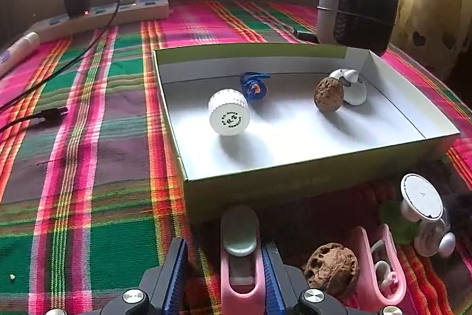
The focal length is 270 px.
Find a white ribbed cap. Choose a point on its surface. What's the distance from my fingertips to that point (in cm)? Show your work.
Where the fingertips would meet: at (220, 246), depth ≈ 13.1 cm
White ribbed cap: at (229, 113), depth ≈ 16.7 cm
Forward = object depth - fingertip depth = 16.7 - 13.1 = 3.6 cm
Right of the fingertips ≈ 0.6 cm
Down from the fingertips ≈ -7.6 cm
Straight-line distance = sqrt(forward^2 + right^2 + down^2) = sqrt(3.6^2 + 0.6^2 + (-7.6)^2) = 8.4 cm
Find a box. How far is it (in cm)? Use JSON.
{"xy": [294, 152], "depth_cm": 17.7}
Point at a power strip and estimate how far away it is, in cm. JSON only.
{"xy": [148, 8], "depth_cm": 34.5}
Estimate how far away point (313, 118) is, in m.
0.203
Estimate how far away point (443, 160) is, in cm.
19.0
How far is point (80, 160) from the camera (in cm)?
16.3
